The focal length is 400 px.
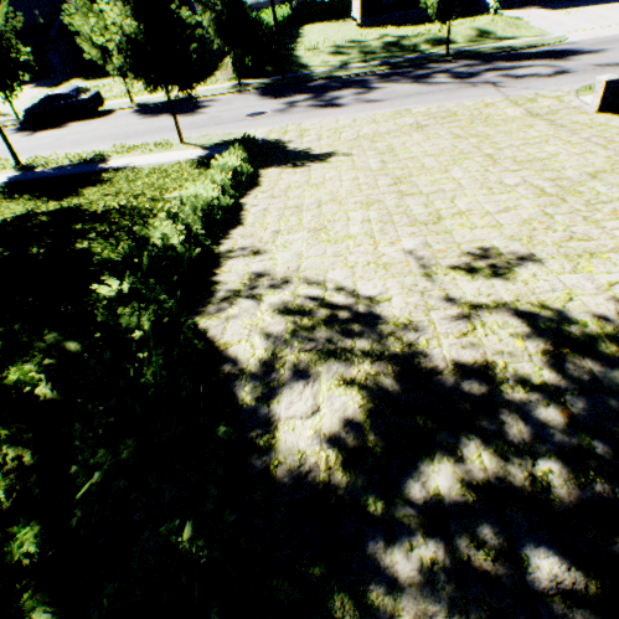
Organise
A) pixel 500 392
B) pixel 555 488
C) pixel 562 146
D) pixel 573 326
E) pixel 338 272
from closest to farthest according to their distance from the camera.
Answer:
pixel 555 488 → pixel 500 392 → pixel 573 326 → pixel 338 272 → pixel 562 146

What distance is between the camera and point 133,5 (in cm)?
1073

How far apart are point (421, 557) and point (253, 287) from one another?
3.59 meters

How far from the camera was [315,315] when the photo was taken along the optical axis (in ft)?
15.4

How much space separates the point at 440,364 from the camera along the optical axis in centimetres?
392

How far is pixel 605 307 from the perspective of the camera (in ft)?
14.0

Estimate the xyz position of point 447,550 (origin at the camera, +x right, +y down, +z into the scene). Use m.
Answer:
(0.88, 1.53, 2.76)

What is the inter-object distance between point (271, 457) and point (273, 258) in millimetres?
3365

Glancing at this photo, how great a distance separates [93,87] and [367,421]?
37.4 m

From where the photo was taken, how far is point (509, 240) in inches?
224

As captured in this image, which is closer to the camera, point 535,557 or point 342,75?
point 535,557

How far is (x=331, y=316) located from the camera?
182 inches

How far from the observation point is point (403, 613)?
254 cm

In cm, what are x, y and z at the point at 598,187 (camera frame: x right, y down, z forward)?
(492, -211, 689)

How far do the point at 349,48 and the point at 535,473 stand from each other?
103ft

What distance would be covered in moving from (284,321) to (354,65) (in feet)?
81.6

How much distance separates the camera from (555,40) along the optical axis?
21.3m

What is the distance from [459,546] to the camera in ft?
9.09

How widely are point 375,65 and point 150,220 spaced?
2109 cm

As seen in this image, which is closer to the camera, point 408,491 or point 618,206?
point 408,491

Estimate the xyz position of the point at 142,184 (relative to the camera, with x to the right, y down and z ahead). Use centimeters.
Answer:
(-484, -363, 1092)

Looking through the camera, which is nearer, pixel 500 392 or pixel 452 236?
pixel 500 392

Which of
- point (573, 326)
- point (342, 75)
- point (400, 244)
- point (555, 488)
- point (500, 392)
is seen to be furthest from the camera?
point (342, 75)
